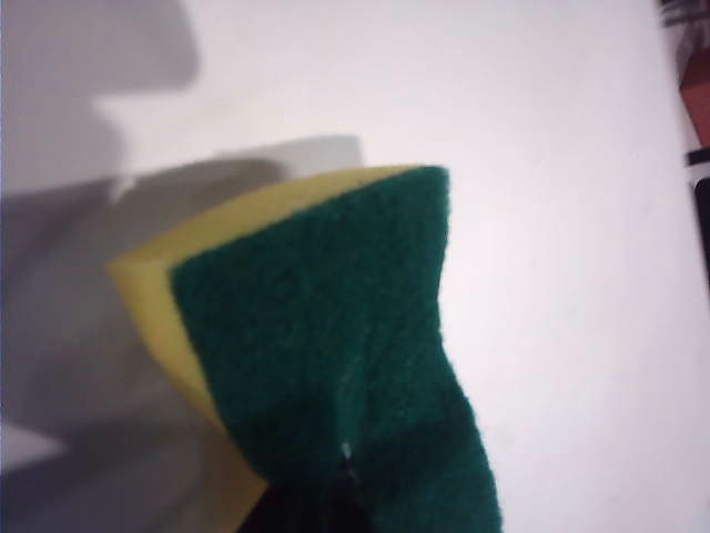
Give me the range from the camera to the surface at x=275, y=307. Answer in a sentence.

I'd say 78 millimetres.

Distance from camera to the surface at x=496, y=451 minus distance to the surface at x=388, y=252: what is it? Tell me briefly.

Close to 96 millimetres.

For my depth test, please say which of the surface at x=508, y=309 and the surface at x=325, y=322 is the farther object. Tell me briefly.

Looks like the surface at x=508, y=309.

What is the distance between the camera and the surface at x=73, y=409? Answer in a sentence.

That's 98 millimetres.

Please estimate how far the surface at x=325, y=322 lies from the surface at x=508, y=309. Tell me briefly.

About 125 millimetres, straight-line.

For this image, determine the depth of the surface at x=237, y=341. Answer in a sentence.

I'd estimate 75 millimetres.

Now find how far the surface at x=73, y=409 is from the surface at x=388, y=252. Tell me briefly.

68 millimetres or so.

